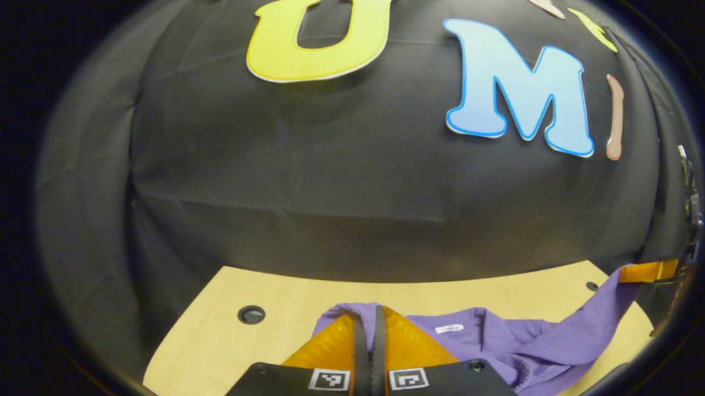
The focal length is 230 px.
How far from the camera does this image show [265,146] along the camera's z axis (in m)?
0.418

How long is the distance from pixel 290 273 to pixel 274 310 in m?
0.145

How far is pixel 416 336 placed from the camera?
9.8cm

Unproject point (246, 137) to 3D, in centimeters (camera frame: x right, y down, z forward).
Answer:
(-22.1, -14.3, 41.7)

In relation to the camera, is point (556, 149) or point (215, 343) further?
point (556, 149)

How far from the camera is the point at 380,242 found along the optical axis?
0.455 metres

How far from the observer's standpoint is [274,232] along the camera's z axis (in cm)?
47.5

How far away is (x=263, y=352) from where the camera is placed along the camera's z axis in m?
0.268

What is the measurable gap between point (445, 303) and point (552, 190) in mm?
381

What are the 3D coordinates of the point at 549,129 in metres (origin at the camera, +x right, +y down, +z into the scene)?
(0.412, -0.173, 0.318)

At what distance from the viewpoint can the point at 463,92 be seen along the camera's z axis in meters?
0.339

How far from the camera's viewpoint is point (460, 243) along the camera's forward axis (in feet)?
1.449

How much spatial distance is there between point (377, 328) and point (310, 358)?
1.83 inches

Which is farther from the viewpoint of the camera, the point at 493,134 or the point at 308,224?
the point at 308,224

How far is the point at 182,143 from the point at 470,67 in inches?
26.68

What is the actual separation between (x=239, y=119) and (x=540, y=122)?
63.0 centimetres

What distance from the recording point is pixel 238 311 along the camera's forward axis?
1.169ft

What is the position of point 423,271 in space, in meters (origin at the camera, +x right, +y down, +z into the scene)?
(0.163, 0.192, 0.477)

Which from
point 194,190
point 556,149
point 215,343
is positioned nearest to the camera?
point 215,343

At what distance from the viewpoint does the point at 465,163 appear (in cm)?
38.9

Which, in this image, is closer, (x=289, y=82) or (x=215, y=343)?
(x=215, y=343)

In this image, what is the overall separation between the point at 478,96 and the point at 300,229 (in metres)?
0.472

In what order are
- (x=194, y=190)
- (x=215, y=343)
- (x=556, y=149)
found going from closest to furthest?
1. (x=215, y=343)
2. (x=556, y=149)
3. (x=194, y=190)
